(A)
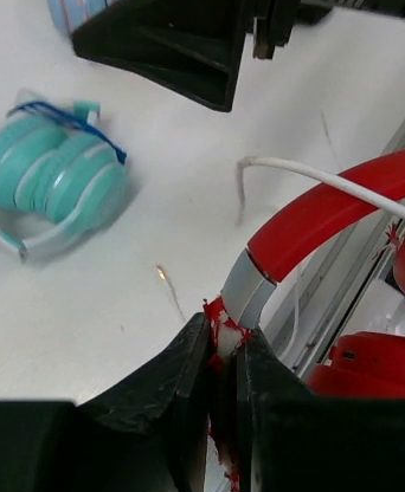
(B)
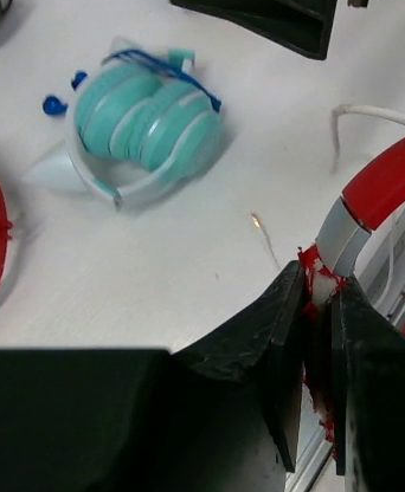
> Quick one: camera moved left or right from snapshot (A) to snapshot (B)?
left
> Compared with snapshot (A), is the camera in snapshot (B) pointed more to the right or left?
left
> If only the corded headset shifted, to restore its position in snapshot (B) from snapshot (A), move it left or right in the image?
right
